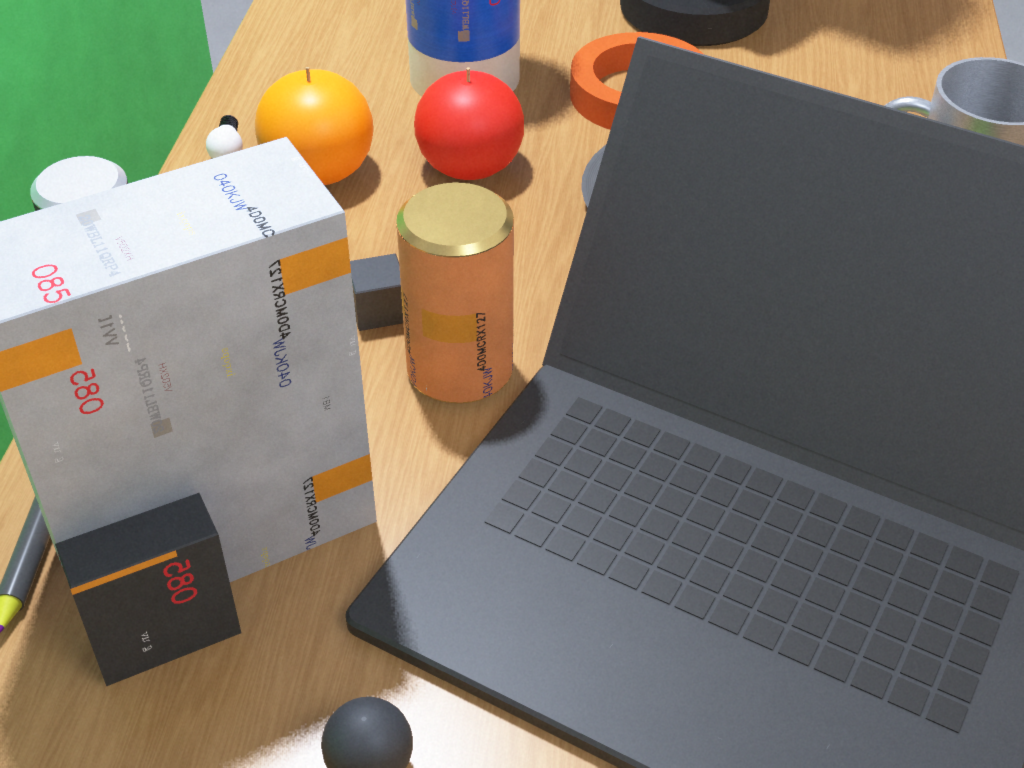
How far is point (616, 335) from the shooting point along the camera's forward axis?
31.74 inches

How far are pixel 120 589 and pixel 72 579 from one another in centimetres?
2.3

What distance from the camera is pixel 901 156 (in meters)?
0.724

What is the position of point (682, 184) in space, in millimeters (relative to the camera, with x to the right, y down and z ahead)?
(98, -115, 777)

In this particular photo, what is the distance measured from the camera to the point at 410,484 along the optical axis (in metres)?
0.774

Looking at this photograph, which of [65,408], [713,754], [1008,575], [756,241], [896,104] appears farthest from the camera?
[896,104]

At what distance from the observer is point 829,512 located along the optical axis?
74.3cm

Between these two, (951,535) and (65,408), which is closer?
(65,408)

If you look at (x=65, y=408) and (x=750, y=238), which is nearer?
(x=65, y=408)

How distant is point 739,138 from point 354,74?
1.410 ft

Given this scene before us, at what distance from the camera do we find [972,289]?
718 millimetres

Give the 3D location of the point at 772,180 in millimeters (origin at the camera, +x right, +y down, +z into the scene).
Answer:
(146, -114, 755)

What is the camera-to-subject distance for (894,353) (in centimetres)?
74.0

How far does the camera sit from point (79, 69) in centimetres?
137.5

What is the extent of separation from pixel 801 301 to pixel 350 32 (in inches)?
21.31

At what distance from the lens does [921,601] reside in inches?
27.58

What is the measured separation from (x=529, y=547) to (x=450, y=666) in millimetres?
85
